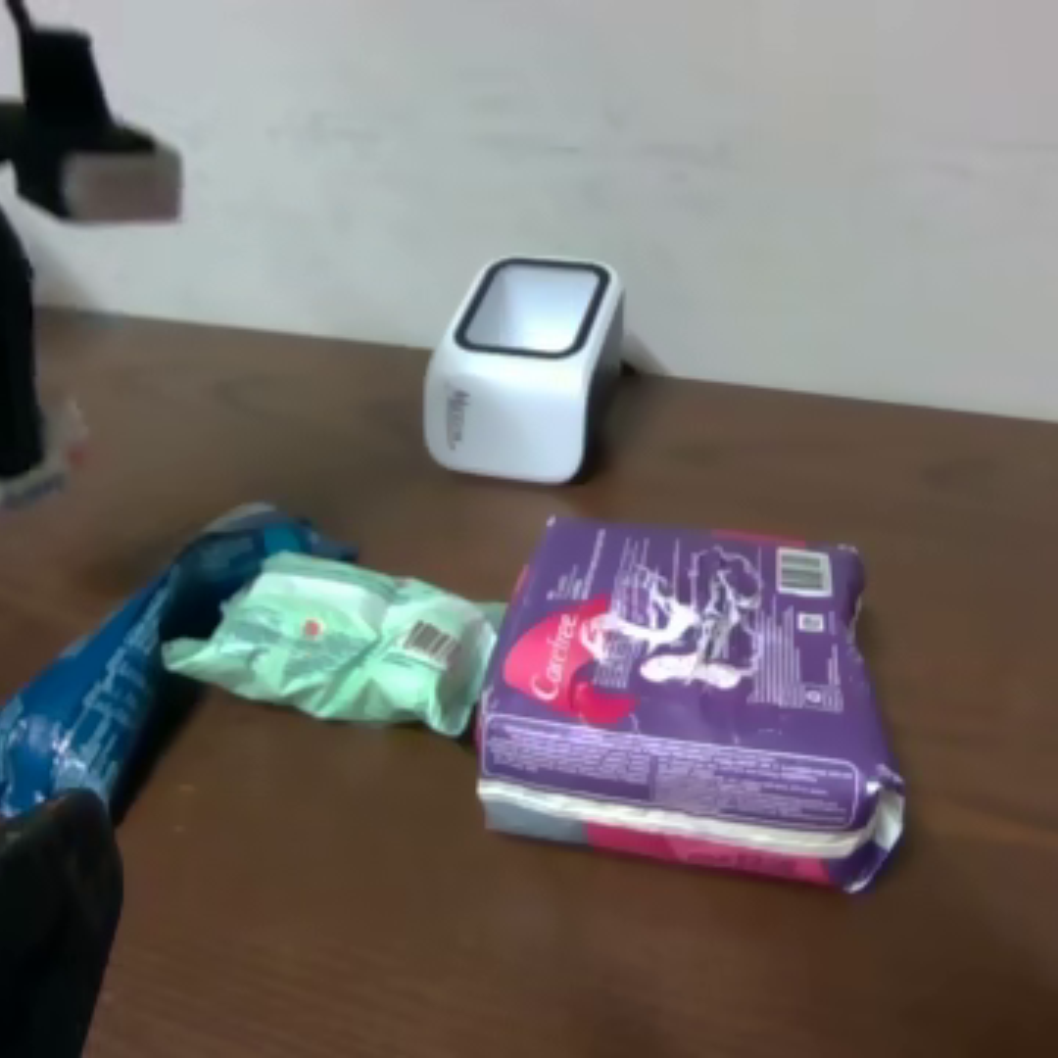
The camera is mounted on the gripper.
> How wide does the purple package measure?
Around 0.115 m.
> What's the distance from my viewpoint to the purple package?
Around 0.282 m.
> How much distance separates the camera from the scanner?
Around 0.477 m.
